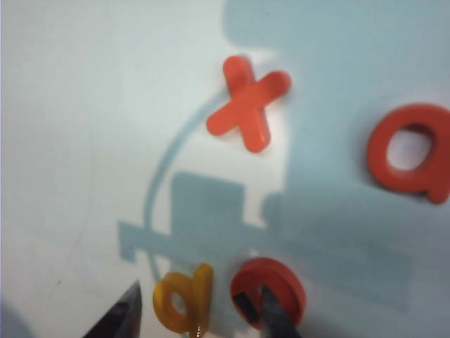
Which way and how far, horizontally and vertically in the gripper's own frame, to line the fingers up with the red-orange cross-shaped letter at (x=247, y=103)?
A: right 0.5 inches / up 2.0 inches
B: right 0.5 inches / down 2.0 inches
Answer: A
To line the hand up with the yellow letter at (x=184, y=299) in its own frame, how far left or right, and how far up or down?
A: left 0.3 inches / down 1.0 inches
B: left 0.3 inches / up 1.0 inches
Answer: A
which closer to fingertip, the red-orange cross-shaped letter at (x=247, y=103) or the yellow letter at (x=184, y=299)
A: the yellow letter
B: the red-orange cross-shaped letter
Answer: A
